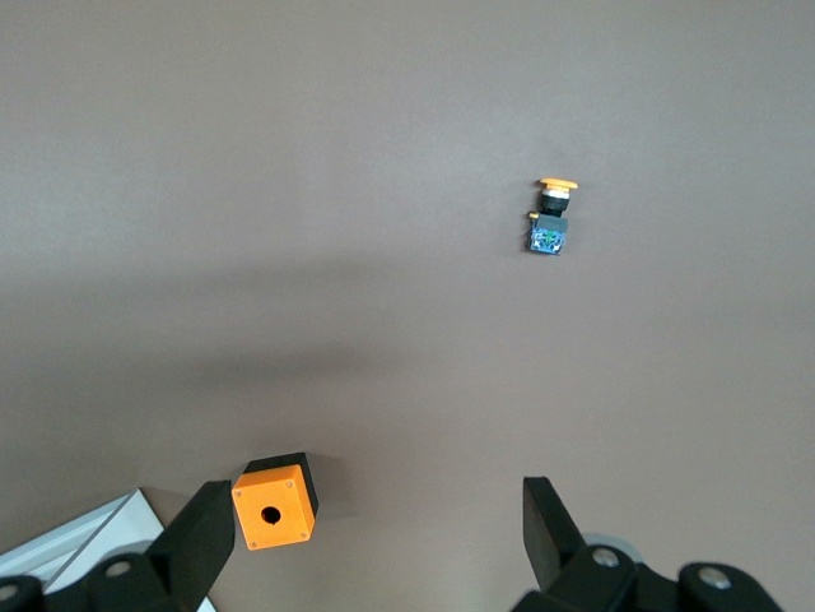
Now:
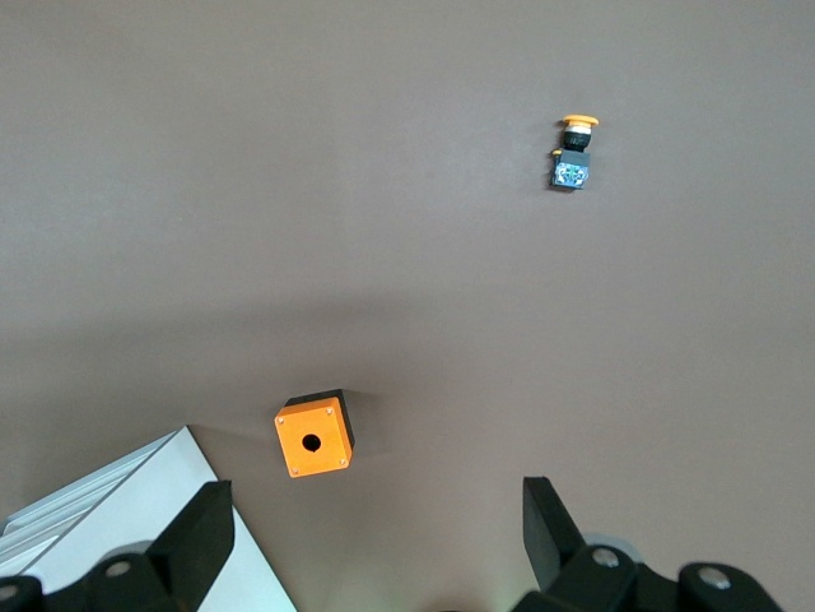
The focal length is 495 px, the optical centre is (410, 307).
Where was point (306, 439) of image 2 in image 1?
[265, 511]
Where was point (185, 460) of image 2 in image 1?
[135, 530]
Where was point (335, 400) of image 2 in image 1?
[297, 469]
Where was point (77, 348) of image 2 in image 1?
[18, 407]
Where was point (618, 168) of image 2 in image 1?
[597, 231]
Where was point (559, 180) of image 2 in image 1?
[535, 245]
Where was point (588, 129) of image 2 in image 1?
[567, 193]
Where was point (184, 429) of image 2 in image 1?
[137, 491]
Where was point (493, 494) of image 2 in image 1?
[462, 557]
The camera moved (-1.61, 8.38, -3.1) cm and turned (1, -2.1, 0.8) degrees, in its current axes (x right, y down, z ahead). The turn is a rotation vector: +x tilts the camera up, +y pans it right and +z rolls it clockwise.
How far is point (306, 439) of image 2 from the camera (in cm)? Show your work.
Same point in image 1: (265, 511)
Lens distortion: small
Without the rotation = (265, 511) rotated by (-1, 2.1, -0.8) degrees = (286, 521)
Parallax in y = 521 - 439 = 82 px
Pixels from centre = 521 - 307 = 214 px
Depth = (focal length · move down - pixels from centre · move ahead) / parallax = (495 · 8.38 - 214 · (-3.1)) / 82 = (4148.1 - (-663.4)) / 82 = 4811.5 / 82 = 58.7 cm
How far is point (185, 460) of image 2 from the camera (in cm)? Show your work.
Same point in image 1: (135, 530)
Lens distortion: small
Without the rotation = (135, 530) rotated by (-1, 2.1, -0.8) degrees = (159, 540)
Parallax in y = 540 - 460 = 80 px
Pixels from centre = 540 - 307 = 233 px
Depth = (focal length · move down - pixels from centre · move ahead) / parallax = (495 · 8.38 - 233 · (-3.1)) / 80 = (4148.1 - (-722.3)) / 80 = 4870.4 / 80 = 60.9 cm
